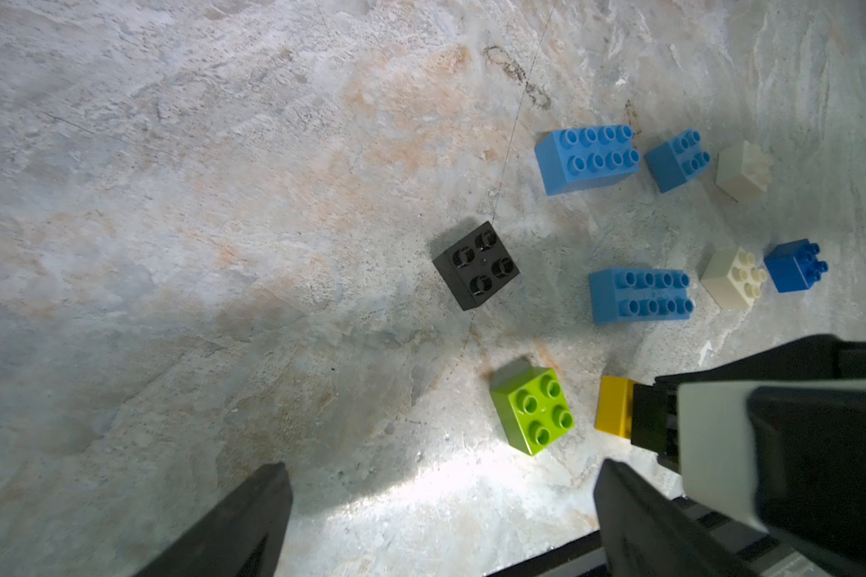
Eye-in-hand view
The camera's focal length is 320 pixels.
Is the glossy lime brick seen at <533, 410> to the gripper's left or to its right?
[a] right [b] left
a

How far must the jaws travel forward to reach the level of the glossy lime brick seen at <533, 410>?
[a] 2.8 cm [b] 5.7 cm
b

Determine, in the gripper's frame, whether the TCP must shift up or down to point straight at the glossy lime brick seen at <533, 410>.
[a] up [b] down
b

